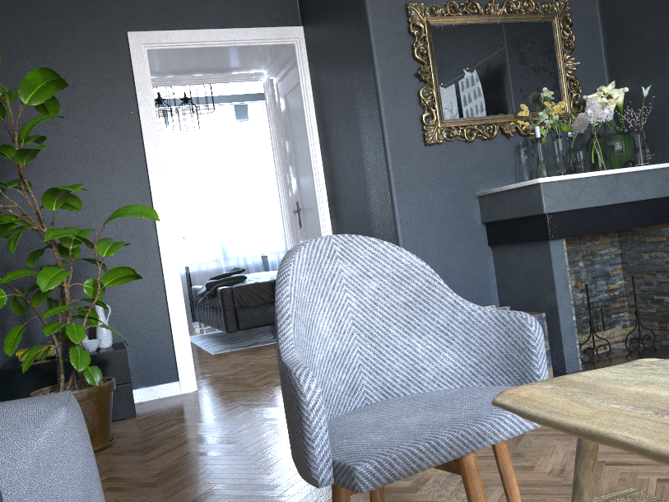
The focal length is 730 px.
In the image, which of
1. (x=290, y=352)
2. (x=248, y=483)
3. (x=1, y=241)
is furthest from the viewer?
(x=1, y=241)

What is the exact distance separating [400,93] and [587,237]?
4.58ft

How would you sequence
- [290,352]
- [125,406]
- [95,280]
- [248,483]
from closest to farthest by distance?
1. [290,352]
2. [248,483]
3. [95,280]
4. [125,406]

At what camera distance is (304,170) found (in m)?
5.47

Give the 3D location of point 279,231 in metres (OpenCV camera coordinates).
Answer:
(-0.72, -0.25, 9.56)

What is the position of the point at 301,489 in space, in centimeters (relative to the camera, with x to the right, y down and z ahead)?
(-11, 79, 241)

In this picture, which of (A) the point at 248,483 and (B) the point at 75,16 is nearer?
(A) the point at 248,483

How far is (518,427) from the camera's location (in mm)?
1457

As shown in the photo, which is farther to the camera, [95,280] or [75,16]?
[75,16]

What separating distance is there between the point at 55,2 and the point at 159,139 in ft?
3.27

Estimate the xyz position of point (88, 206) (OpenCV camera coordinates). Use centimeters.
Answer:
(-150, -27, 450)

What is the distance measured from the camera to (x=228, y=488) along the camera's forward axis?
2.53 meters

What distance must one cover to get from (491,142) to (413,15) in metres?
0.82

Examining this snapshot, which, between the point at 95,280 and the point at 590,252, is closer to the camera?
the point at 95,280

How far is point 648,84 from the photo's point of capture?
4.06 metres

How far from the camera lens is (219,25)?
4801 millimetres

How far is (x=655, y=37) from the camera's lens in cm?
398

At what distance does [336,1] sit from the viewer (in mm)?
4295

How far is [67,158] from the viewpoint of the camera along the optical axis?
4.48 metres

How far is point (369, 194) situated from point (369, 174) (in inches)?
4.5

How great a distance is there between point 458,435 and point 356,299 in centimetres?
46

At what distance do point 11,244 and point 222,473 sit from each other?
1414 millimetres

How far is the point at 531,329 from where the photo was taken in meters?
1.63
